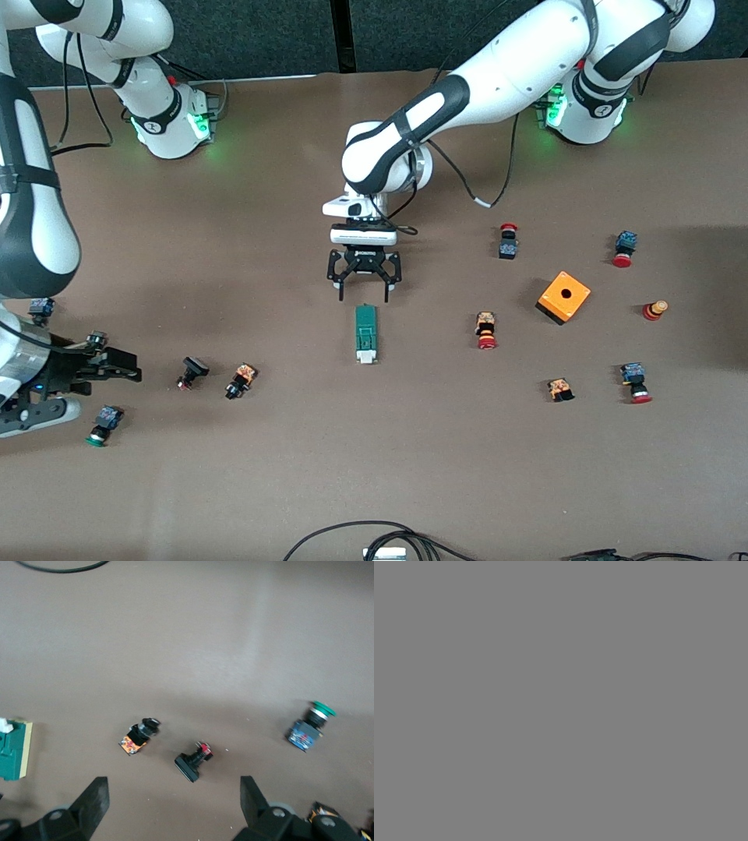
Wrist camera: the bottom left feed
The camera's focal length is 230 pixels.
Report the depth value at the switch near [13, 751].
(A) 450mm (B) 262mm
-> A
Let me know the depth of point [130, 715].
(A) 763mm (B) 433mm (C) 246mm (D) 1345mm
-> B
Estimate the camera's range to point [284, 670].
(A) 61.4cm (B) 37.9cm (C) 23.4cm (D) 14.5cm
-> B
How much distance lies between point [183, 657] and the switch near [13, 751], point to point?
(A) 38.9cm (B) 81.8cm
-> A
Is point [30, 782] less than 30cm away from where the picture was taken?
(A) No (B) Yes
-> A
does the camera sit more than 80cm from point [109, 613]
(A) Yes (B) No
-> B
